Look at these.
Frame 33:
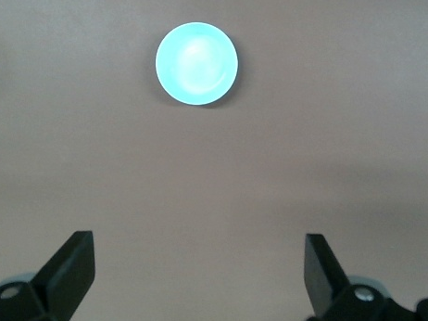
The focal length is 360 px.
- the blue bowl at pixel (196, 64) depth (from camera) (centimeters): 55.8
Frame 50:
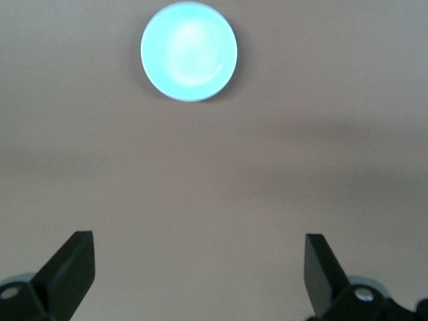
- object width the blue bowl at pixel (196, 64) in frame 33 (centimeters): 12.5
